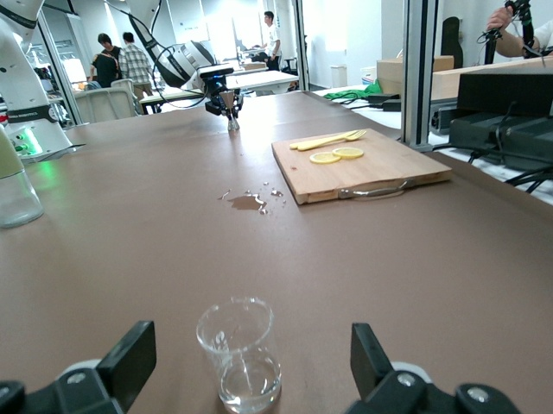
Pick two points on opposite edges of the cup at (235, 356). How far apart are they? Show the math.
Actual size ≈ 5.0 cm
Opposite edges: (210, 360), (276, 351)
Apparent size = √((276 - 210)² + (360 - 351)²) = 67 px
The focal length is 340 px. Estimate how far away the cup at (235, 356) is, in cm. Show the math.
Distance = focal length · actual size / apparent size = 340 · 5.0 / 67 = 25.4 cm
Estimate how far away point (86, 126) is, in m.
1.597
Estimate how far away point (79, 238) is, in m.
0.482
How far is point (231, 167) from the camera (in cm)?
70.3
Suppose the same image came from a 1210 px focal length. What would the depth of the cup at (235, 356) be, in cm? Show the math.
Distance = focal length · actual size / apparent size = 1210 · 5.0 / 67 = 90.3 cm
